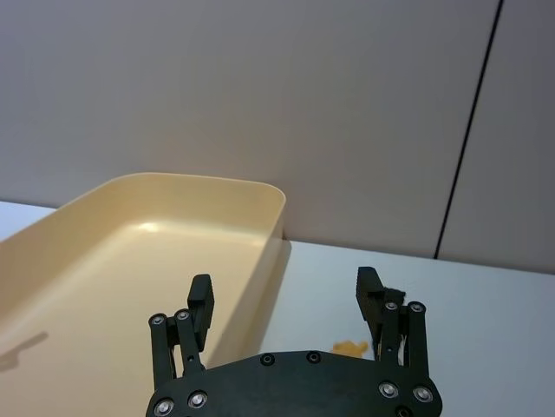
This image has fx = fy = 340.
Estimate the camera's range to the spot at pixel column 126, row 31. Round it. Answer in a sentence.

Looking through the camera, the spot at pixel column 126, row 31 is about 40 cm away.

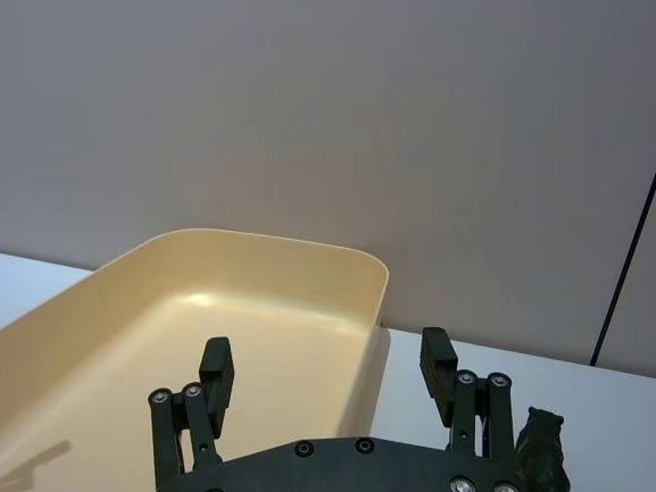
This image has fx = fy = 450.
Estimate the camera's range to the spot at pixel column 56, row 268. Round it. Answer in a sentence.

Looking through the camera, the spot at pixel column 56, row 268 is about 55 cm away.

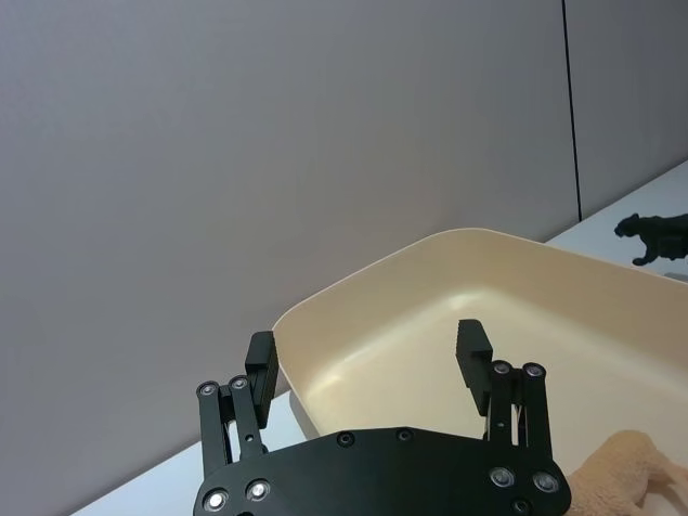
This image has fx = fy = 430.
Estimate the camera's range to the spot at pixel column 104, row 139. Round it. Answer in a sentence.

Looking through the camera, the spot at pixel column 104, row 139 is about 30 cm away.

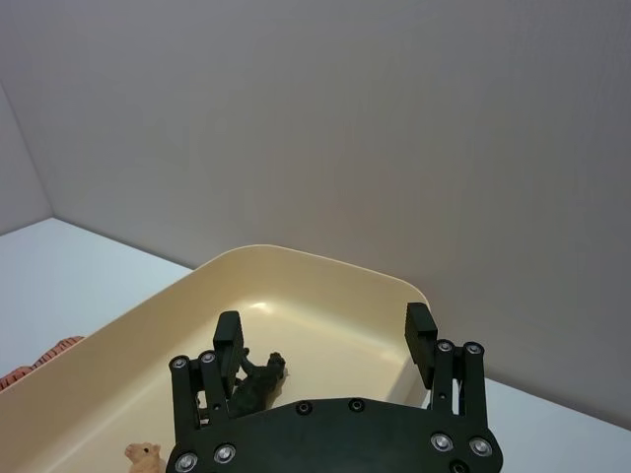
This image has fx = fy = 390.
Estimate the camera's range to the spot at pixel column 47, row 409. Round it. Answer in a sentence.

Looking through the camera, the spot at pixel column 47, row 409 is about 31 cm away.

